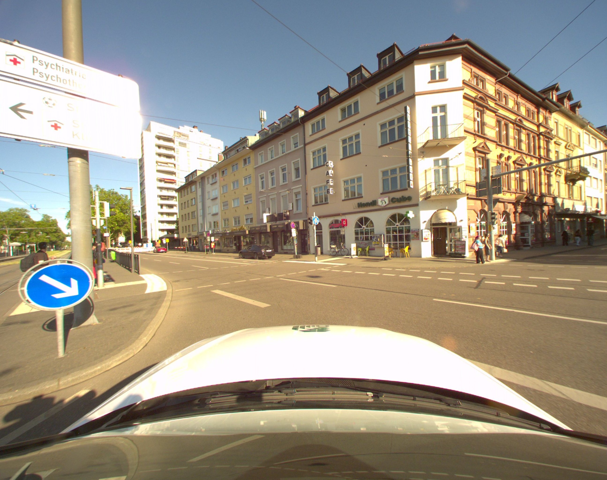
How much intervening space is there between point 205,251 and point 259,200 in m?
13.6

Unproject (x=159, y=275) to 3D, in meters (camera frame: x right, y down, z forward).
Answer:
(-7.07, 1.72, 10.80)

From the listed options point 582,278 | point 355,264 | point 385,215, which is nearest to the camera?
point 582,278

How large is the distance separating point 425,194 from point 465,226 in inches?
137

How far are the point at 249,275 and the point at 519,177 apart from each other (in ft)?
85.1

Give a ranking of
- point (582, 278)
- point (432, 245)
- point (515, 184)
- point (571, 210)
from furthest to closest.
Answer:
1. point (571, 210)
2. point (515, 184)
3. point (432, 245)
4. point (582, 278)

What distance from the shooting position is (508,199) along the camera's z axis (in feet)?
63.4

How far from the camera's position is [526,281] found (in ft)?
23.0

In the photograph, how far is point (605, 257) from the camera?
1242 centimetres

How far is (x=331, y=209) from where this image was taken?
2223 cm

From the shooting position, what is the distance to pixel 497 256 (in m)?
15.2

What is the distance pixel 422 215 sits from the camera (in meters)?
16.3

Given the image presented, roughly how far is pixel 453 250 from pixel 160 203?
84144mm

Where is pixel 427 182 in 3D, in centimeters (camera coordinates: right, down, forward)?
(849, -389, 1608)

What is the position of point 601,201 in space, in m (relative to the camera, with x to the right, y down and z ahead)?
(43.67, -5.51, 33.82)

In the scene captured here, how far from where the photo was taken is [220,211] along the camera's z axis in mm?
38795

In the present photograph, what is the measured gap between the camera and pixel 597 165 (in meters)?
33.3

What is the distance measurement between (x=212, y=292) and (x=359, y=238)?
1549cm

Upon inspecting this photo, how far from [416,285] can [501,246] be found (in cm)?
1340

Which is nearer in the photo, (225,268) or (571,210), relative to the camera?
(225,268)

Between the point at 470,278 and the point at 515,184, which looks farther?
the point at 515,184

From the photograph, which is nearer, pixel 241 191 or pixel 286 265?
pixel 286 265

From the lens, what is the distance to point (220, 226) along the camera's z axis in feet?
129
